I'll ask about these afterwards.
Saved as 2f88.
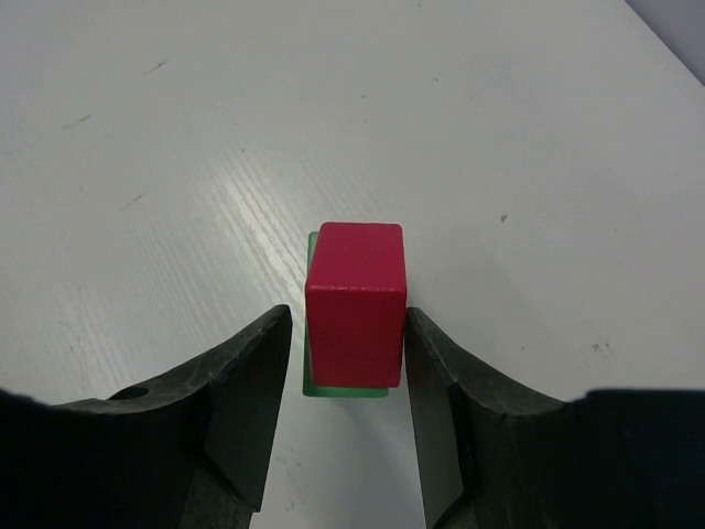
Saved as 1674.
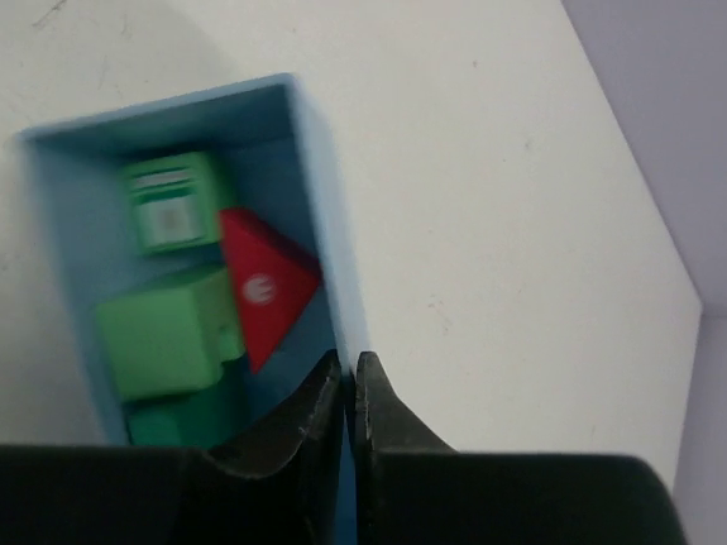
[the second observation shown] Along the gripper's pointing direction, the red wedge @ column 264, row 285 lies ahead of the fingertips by thirty millimetres.
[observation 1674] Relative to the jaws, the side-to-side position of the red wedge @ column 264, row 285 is thirty millimetres to the left.
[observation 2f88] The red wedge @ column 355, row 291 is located twenty-two millimetres from the end effector's fingertips.
